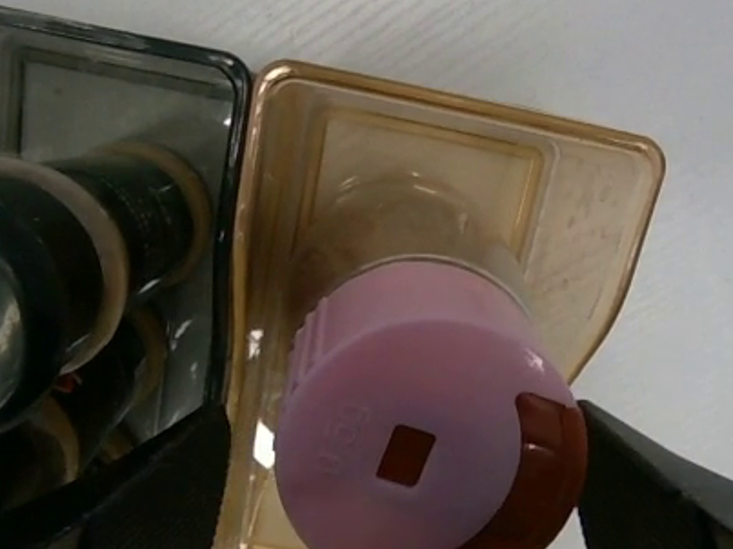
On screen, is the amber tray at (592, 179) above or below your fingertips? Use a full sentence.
The amber tray at (592, 179) appears above the fingertips in the picture.
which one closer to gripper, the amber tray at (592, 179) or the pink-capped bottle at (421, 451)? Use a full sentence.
Of the amber tray and the pink-capped bottle, the one the claw is nearest to is the pink-capped bottle.
